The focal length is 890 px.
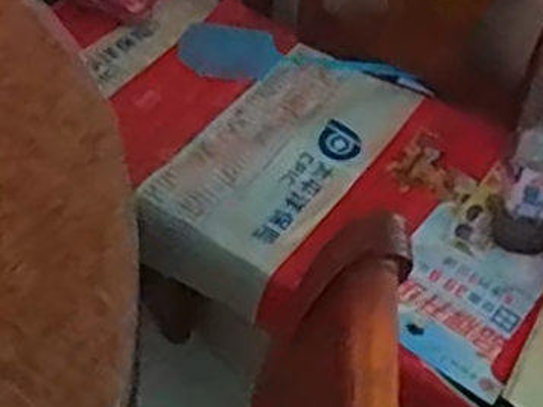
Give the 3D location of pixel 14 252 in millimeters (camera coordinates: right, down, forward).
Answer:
(-237, 46, 807)

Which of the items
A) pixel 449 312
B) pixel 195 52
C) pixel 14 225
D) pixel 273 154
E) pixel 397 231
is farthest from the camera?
pixel 195 52

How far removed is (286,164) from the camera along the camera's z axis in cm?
130.8

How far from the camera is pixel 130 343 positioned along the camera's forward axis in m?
0.750

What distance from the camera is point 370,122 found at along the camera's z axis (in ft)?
4.466

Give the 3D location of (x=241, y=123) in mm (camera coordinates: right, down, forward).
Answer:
(-47, -123, 1356)

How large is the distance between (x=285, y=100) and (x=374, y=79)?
0.500 feet

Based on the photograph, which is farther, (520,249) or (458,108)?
(458,108)

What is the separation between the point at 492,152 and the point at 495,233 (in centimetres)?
14.7

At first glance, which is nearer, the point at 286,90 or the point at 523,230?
the point at 523,230

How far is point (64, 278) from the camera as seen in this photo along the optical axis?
789 millimetres

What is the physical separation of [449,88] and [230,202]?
41.0 centimetres

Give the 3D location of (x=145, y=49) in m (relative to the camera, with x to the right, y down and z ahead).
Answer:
(-0.212, -0.259, 1.474)

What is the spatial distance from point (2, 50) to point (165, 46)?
0.559 m

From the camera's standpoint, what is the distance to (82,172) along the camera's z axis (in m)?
0.855

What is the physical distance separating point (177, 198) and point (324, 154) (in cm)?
24.3

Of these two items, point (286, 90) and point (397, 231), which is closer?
point (397, 231)

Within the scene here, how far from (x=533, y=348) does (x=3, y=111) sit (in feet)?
2.273

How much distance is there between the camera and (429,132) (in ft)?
4.440

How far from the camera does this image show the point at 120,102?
140.3 centimetres

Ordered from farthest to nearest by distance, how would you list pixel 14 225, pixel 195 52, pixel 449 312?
pixel 195 52 → pixel 449 312 → pixel 14 225

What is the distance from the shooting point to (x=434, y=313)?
1.150 m

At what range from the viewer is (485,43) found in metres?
1.321
